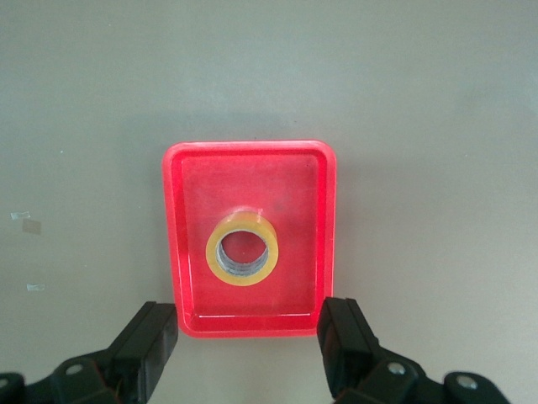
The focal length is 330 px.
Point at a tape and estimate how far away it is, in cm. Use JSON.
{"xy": [238, 273], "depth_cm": 51.7}
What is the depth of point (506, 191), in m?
0.535
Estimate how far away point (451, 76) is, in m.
0.493
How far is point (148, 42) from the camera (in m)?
0.481
